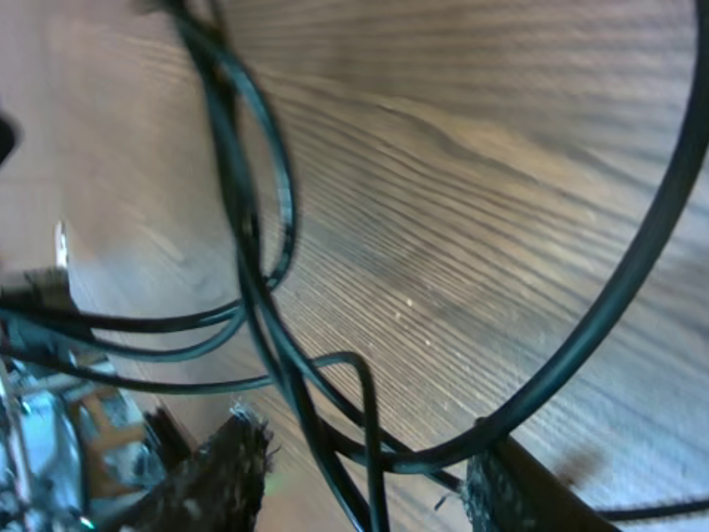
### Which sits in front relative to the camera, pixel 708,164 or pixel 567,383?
Pixel 708,164.

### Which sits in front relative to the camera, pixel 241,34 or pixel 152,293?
Pixel 241,34.

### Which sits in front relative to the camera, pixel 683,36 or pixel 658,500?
Pixel 683,36.

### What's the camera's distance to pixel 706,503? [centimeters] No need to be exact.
About 14cm.

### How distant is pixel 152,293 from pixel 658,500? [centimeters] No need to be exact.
About 46cm.

